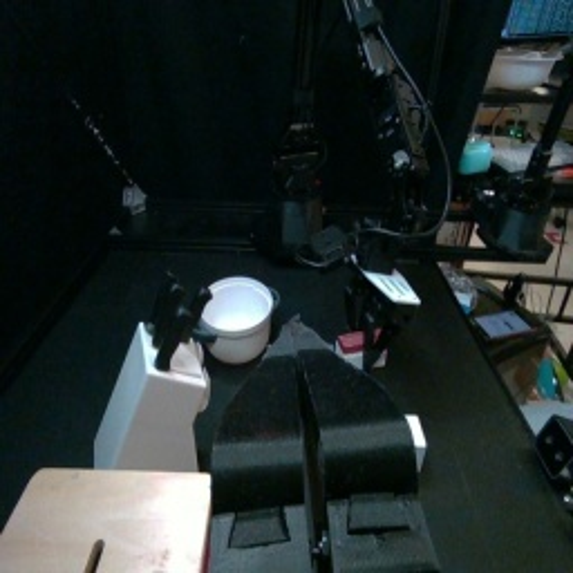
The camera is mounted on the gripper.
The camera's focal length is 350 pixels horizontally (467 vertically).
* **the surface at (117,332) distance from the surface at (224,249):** 27.0 centimetres
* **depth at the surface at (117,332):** 58.2 centimetres
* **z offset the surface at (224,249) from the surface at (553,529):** 40.1 centimetres
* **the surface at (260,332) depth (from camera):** 51.9 centimetres
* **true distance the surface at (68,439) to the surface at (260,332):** 26.8 centimetres
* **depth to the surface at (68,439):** 43.9 centimetres
